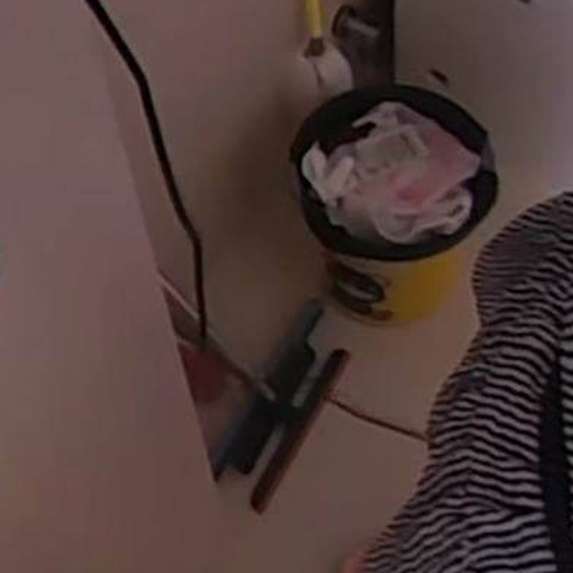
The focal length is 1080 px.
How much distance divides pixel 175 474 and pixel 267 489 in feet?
0.51

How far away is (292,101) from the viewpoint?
1591 mm

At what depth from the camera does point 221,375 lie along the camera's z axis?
5.051 feet

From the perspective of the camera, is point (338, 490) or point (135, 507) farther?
point (338, 490)

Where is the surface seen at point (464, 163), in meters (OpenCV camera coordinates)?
(0.250, -0.173, 1.517)

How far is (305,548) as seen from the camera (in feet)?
5.08

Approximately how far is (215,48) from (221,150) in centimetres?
14.7

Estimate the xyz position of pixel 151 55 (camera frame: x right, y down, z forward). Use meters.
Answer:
(-0.188, -0.323, 1.507)

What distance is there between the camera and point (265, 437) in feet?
5.15

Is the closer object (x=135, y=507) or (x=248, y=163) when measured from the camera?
(x=135, y=507)

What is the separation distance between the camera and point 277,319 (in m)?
1.66

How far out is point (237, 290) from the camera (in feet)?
5.34

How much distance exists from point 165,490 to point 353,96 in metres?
0.61

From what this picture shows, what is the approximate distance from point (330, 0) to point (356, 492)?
733 millimetres

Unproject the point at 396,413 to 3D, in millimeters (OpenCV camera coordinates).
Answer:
(167, 194, 1649)

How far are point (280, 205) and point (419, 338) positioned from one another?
11.60 inches

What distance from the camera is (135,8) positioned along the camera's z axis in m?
1.47

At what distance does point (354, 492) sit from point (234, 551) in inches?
8.05

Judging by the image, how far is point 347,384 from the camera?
65.77 inches

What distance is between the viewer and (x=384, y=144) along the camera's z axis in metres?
1.56
